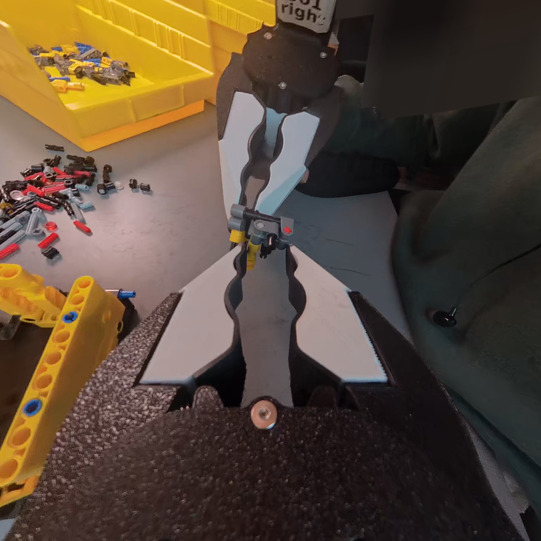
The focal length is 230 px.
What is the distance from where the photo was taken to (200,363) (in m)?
0.067

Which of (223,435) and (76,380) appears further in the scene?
(76,380)

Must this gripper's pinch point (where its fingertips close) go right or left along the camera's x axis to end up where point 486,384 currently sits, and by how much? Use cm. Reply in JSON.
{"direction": "right", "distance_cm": 15.0}

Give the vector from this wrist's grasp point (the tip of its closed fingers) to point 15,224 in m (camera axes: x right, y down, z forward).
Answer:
(-0.210, -0.023, 0.035)

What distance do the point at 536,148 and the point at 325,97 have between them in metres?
0.161

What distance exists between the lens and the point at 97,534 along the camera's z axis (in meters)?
0.037

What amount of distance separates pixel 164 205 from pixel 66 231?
8.5cm

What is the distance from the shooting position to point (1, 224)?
0.186m

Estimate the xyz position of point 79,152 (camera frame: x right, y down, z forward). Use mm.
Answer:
(-215, -133, 256)

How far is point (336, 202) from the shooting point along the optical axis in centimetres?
29.3

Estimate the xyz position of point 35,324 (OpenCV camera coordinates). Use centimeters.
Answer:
(-13.4, 3.0, 12.9)

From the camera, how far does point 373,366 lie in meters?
0.067

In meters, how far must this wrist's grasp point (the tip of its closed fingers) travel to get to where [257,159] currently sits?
0.112

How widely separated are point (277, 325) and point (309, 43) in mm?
220

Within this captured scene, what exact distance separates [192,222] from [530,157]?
0.930 ft

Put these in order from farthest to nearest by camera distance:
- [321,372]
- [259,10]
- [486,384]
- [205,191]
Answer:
[259,10]
[205,191]
[486,384]
[321,372]

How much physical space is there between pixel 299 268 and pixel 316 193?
20.6 cm

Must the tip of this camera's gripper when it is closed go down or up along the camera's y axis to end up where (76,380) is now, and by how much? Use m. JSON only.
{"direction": "down", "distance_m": 0.060}

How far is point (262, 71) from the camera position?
16.6 cm

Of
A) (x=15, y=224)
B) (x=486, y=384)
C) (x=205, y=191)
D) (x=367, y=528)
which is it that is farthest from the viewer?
(x=205, y=191)

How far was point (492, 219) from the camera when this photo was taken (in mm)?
185

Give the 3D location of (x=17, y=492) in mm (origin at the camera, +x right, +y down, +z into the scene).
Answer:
(-95, 83, 85)

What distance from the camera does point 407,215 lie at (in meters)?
0.279

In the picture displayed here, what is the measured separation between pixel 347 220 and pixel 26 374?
0.972 ft

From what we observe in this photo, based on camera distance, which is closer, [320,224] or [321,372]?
[321,372]

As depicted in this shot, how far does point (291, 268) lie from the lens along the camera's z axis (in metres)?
0.125
